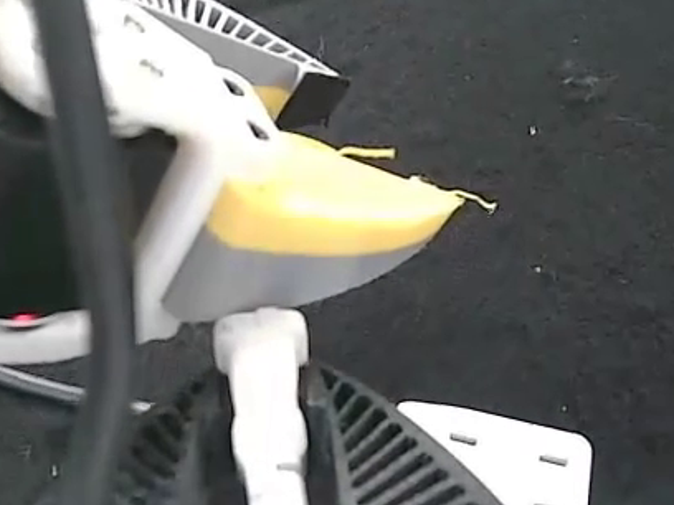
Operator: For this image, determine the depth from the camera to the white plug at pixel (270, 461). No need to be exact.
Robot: Around 4 inches.
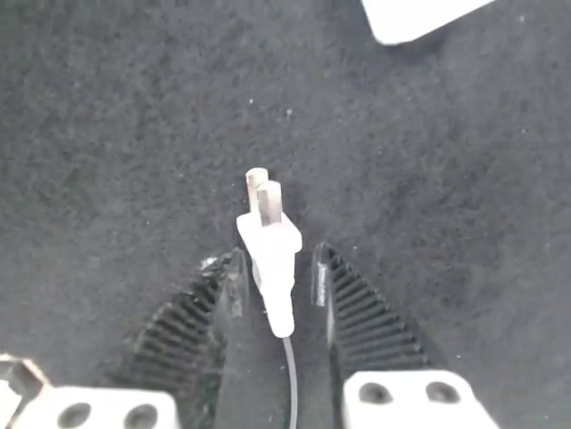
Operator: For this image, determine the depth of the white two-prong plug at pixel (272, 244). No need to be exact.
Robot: Around 4 inches.
